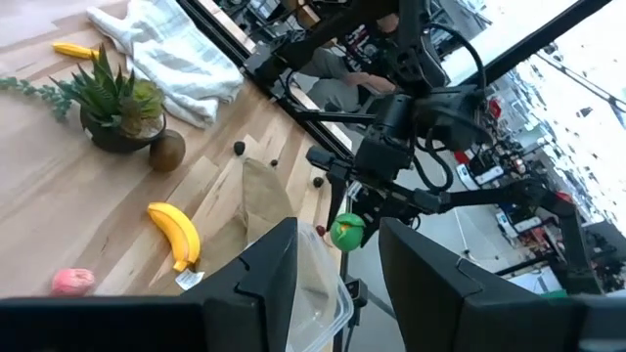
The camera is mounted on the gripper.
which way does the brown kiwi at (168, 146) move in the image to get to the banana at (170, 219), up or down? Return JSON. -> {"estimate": "down"}
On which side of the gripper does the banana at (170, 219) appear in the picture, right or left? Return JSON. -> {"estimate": "left"}
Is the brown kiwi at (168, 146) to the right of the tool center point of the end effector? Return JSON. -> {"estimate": false}
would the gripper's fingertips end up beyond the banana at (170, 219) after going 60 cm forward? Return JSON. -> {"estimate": true}
